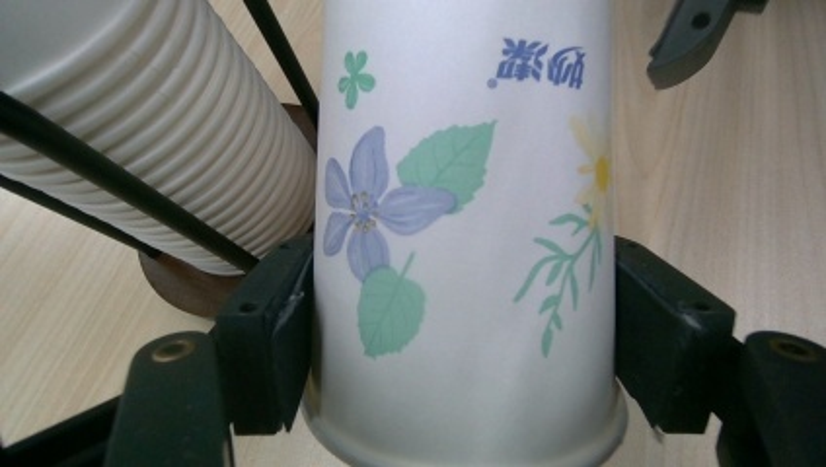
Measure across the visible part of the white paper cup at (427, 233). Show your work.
True size ≈ 4.5 cm
Edges: (316, 233), (610, 233)
Apparent size = 610 - 316 = 294 px
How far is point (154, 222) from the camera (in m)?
0.13
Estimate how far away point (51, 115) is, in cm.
8.8
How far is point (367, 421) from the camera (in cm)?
6.0
